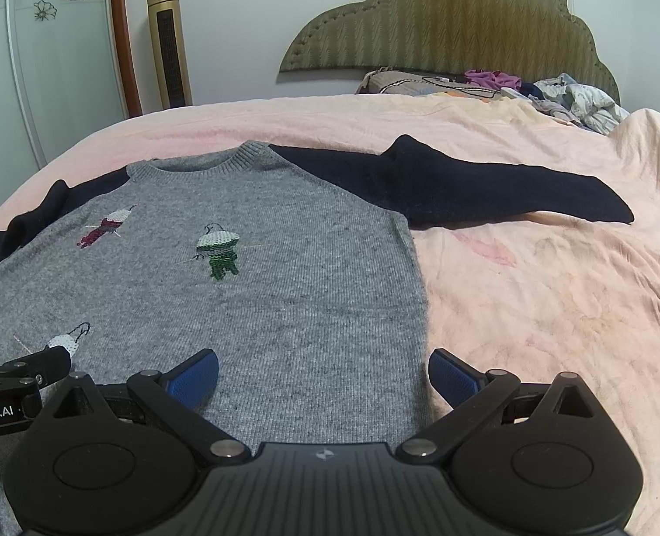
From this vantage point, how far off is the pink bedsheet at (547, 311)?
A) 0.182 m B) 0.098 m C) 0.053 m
A) 0.182 m
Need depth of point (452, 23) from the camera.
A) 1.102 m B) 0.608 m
A) 1.102 m
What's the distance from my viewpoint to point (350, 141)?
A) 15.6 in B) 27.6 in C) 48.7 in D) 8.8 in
A) 15.6 in
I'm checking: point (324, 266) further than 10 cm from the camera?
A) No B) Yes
B) Yes
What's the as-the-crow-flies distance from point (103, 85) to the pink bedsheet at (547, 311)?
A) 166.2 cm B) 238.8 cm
A) 166.2 cm
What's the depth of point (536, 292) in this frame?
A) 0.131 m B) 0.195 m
B) 0.195 m
